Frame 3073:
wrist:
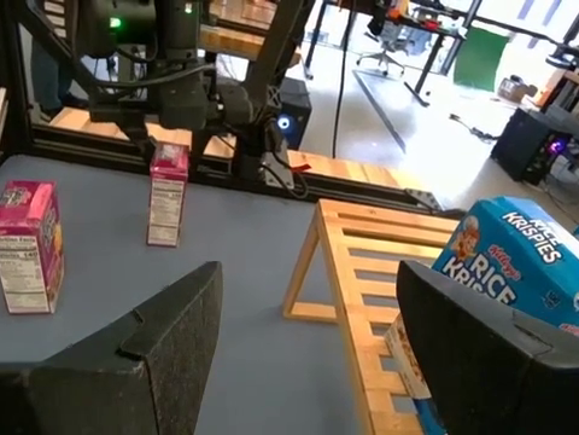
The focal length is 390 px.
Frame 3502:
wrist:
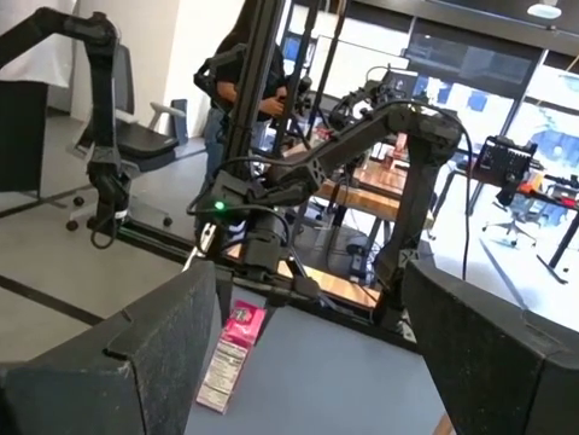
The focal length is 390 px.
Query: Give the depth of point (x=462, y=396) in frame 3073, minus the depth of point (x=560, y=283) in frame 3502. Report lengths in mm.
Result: -3709 mm
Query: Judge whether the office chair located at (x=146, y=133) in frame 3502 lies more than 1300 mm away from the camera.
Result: yes
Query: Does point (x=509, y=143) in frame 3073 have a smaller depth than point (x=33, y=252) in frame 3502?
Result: no
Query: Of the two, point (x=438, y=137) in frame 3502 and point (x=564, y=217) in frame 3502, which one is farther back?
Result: point (x=564, y=217) in frame 3502
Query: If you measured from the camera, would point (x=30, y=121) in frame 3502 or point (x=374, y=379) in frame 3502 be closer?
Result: point (x=374, y=379) in frame 3502
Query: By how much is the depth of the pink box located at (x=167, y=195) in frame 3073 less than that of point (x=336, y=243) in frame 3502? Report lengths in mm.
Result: 2484 mm
